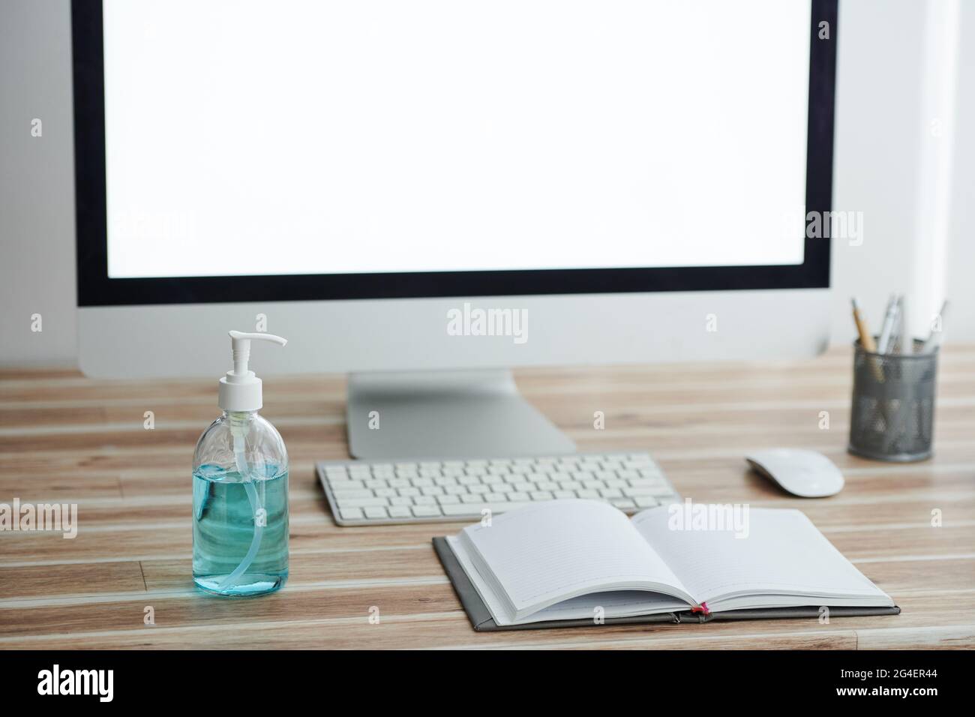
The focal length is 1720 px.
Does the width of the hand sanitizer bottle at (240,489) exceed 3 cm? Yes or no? yes
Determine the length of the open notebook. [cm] 30.4
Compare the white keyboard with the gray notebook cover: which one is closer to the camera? gray notebook cover
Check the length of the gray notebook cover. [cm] 28.4
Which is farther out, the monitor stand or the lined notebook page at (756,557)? monitor stand
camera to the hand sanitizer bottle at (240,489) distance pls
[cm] 112.5
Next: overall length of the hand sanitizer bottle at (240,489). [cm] 17.0
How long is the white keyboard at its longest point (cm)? 26.0
